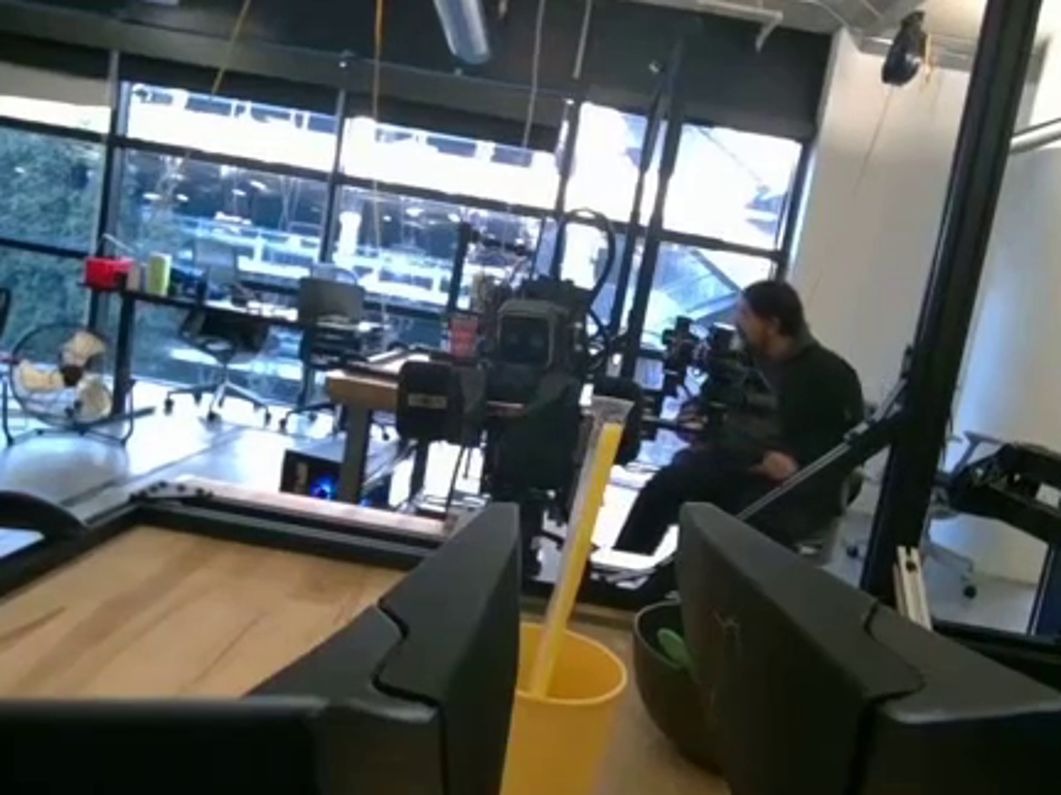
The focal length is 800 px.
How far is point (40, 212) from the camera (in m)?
4.708
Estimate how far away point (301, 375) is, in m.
4.411
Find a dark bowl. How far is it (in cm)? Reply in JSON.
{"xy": [670, 697], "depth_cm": 49.3}
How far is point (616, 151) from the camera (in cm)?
459.7
